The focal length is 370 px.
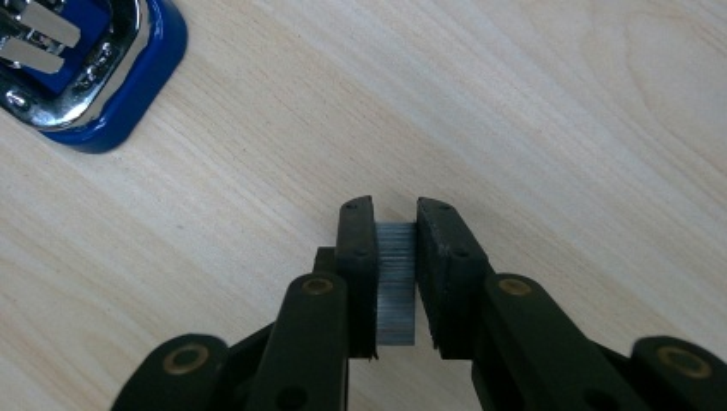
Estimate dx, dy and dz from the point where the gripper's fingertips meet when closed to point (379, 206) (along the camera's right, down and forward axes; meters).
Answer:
(-0.003, -0.006, 0.010)

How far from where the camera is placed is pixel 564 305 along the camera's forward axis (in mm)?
122

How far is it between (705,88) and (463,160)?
0.08m

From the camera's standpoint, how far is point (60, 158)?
12.5 cm

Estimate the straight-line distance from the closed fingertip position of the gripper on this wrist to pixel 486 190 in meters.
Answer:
0.03

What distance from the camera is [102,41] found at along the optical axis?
10.7cm

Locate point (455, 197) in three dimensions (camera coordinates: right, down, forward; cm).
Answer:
(3.0, -0.2, 12.2)

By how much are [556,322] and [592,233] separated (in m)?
0.07

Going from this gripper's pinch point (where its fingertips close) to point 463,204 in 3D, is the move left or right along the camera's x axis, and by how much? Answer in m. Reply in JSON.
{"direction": "right", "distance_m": 0.024}

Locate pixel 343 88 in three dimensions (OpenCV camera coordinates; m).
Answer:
(-0.006, -0.038, 0.121)

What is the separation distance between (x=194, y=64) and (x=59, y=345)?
0.11 meters

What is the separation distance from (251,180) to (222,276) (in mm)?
34

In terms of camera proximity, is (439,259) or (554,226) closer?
(439,259)

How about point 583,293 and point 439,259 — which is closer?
point 439,259

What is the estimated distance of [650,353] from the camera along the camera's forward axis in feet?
0.18

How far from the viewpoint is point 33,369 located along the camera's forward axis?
0.13 meters

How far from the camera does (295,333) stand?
0.06 meters

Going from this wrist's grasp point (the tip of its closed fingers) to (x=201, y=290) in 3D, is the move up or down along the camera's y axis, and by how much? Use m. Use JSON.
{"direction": "down", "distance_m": 0.022}

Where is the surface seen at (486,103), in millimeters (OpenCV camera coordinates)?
(40, -33, 120)

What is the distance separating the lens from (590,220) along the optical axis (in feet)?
0.40

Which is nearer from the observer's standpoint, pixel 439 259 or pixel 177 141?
pixel 439 259

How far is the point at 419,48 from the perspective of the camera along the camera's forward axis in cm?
12.0

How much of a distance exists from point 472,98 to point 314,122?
52 millimetres

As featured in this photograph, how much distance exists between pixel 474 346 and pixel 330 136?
3.04 inches

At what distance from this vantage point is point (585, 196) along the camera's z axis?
0.12 meters
